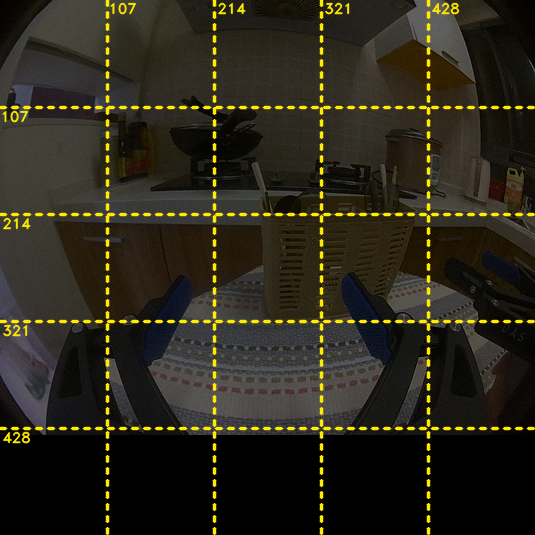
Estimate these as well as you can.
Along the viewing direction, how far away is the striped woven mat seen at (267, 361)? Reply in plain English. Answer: The camera sees the striped woven mat seen at (267, 361) at a depth of 18.3 centimeters.
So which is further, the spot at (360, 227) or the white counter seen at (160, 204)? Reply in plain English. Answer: In terms of distance to the camera, between the spot at (360, 227) and the white counter seen at (160, 204) the larger belongs to the white counter seen at (160, 204).
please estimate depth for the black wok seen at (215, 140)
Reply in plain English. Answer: The distance from the camera to the black wok seen at (215, 140) is 51.3 centimeters.
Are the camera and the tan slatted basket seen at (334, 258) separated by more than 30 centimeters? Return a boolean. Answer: False
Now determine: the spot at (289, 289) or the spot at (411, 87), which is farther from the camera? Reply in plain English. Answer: When the spot at (289, 289) and the spot at (411, 87) are compared by camera distance, the farther is the spot at (411, 87).
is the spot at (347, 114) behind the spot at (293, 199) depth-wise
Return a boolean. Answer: True
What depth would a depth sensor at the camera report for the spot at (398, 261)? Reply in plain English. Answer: The spot at (398, 261) lies at roughly 22.1 centimeters from the camera.
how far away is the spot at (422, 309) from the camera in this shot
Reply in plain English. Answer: The range from the camera to the spot at (422, 309) is 22.3 centimeters.
